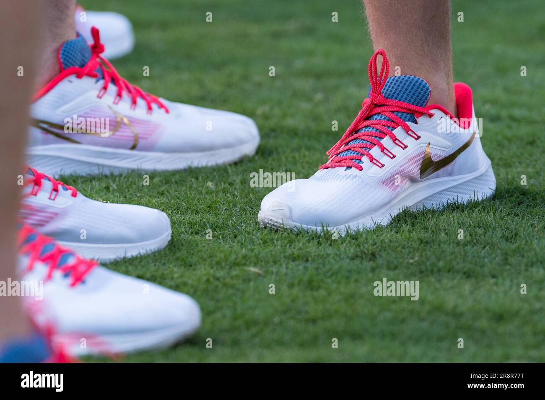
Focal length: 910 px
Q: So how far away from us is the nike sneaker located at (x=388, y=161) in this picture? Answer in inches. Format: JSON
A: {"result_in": 40.2}
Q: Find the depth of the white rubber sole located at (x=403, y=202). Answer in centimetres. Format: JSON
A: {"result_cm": 103.8}
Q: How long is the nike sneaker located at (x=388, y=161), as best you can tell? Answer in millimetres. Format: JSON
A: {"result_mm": 270}
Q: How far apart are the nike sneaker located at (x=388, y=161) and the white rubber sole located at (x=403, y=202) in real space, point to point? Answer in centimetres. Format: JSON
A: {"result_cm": 5.2}
